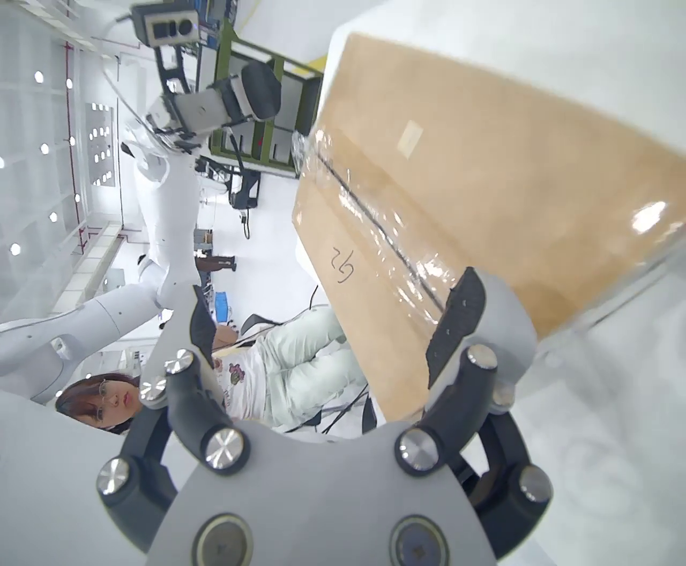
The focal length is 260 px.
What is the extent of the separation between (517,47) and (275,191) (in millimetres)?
2769

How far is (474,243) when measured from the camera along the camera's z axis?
14.5 centimetres

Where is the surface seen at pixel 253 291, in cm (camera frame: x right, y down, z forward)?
(-104.0, 23.9, 340.0)

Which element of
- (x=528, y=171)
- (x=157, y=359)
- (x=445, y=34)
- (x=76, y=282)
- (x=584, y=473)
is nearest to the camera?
(x=157, y=359)

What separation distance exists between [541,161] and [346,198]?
17.8 centimetres

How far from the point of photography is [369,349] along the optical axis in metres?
0.239

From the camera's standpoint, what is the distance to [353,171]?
0.832 ft

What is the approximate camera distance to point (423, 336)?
182 millimetres

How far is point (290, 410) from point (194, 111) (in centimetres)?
97.8

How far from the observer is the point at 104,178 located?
17.204 ft

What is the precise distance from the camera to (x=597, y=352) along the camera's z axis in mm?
208

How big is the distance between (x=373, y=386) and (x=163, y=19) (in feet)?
1.408

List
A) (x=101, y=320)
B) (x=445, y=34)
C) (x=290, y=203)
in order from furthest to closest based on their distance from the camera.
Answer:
(x=290, y=203)
(x=101, y=320)
(x=445, y=34)

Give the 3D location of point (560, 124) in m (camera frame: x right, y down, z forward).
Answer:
(0.103, -0.066, 0.103)

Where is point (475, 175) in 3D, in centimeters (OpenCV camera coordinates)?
(8.4, -5.7, 14.3)

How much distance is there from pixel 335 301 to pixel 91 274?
22.545 feet

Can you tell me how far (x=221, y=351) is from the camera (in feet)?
3.632

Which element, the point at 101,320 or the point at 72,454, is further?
the point at 101,320

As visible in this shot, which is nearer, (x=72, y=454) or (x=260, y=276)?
(x=72, y=454)

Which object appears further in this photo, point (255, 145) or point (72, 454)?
point (255, 145)

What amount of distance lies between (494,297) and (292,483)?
77mm

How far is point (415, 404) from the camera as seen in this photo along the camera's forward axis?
189 millimetres

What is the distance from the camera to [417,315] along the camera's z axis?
0.186 metres
